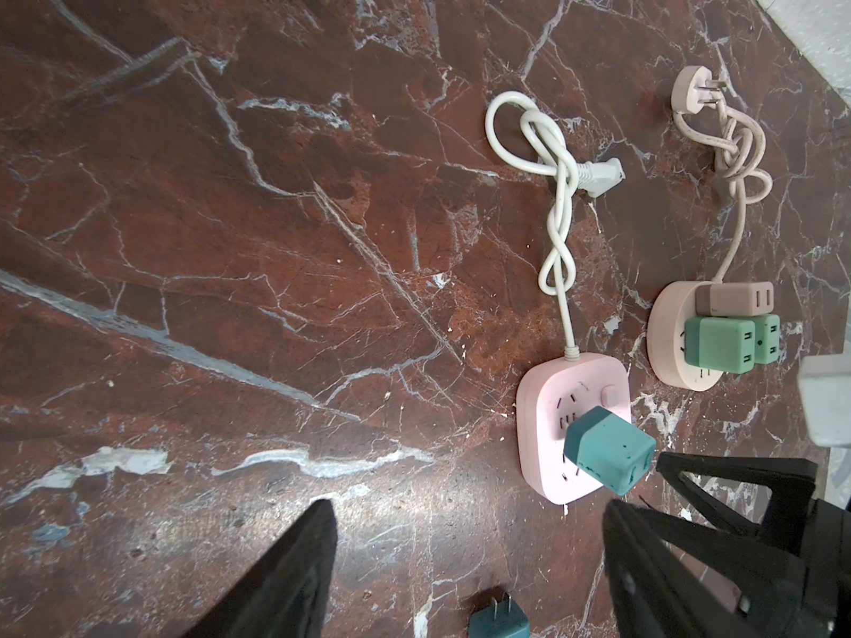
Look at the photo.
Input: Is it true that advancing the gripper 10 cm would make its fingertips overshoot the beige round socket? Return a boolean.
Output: false
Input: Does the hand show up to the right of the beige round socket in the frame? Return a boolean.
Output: false
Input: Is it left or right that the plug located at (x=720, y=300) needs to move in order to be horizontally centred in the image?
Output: left
